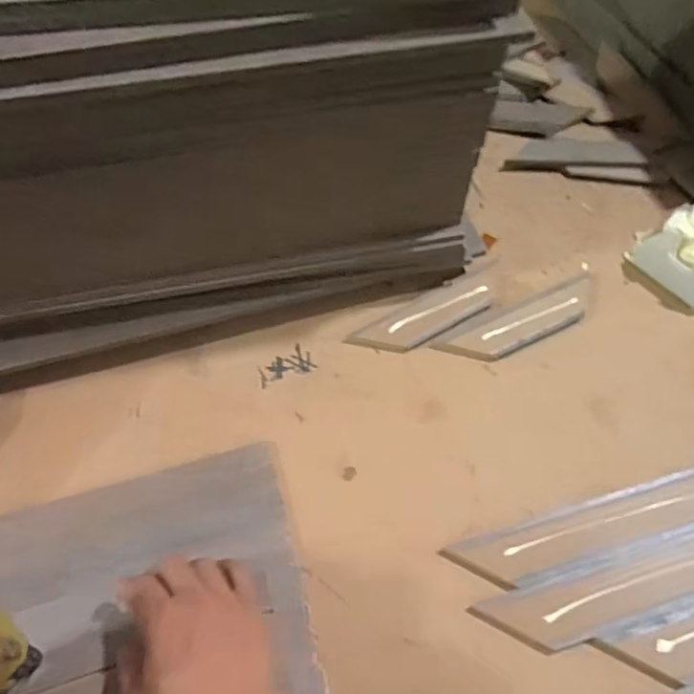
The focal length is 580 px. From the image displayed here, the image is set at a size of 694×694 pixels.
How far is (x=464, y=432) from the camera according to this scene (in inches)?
20.18

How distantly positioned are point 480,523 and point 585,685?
0.417ft

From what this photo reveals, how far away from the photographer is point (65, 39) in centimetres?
34.5

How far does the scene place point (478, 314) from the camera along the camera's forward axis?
574mm

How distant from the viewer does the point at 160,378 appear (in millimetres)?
552

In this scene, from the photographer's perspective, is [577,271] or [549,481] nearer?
[549,481]

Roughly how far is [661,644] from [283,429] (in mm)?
329

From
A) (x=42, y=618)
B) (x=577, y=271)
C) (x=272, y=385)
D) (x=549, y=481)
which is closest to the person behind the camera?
(x=42, y=618)

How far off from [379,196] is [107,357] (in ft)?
0.995

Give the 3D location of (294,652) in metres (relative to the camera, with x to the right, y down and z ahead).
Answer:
(-0.036, 0.213, 0.404)

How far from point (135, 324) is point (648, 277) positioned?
1.714 ft

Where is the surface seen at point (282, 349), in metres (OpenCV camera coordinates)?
(-0.063, 0.002, 0.566)

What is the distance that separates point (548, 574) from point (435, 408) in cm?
16.3

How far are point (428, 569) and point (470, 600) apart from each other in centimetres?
3.8

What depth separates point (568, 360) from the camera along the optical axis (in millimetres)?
548

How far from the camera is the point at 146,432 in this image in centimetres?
52.2

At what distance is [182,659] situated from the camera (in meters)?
0.338

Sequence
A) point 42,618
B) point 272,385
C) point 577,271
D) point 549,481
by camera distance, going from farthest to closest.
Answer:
point 577,271
point 272,385
point 549,481
point 42,618

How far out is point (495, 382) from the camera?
53.7cm

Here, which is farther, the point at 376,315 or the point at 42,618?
the point at 376,315

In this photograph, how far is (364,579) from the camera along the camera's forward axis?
453 mm

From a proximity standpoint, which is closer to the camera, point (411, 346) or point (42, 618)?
point (42, 618)

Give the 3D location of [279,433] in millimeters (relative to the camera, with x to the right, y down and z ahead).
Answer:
(-60, 77, 515)
